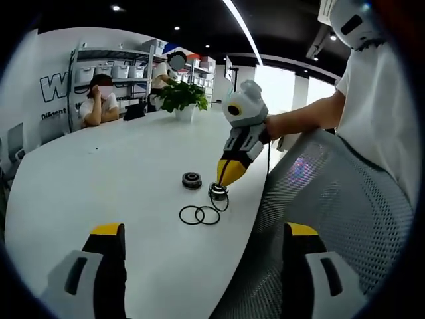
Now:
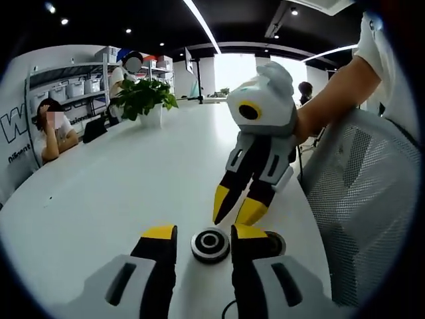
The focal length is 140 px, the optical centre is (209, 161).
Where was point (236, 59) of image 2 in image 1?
[276, 74]
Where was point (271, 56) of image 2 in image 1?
[310, 78]
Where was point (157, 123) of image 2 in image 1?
[188, 119]
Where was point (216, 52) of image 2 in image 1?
[258, 64]
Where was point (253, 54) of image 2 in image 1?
[293, 72]
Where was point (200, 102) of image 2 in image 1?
hidden
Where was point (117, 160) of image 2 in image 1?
[153, 137]
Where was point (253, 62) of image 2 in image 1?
[292, 80]
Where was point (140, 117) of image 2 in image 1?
[175, 111]
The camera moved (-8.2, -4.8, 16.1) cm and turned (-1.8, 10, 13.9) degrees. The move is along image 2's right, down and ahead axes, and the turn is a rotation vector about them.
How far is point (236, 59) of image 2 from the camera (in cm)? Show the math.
Same point in image 1: (276, 74)
Lens distortion: too large to triangulate
Estimated depth ≈ 444.4 cm
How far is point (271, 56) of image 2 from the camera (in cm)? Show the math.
Same point in image 1: (310, 78)
Lens distortion: too large to triangulate
Estimated depth ≈ 407.2 cm
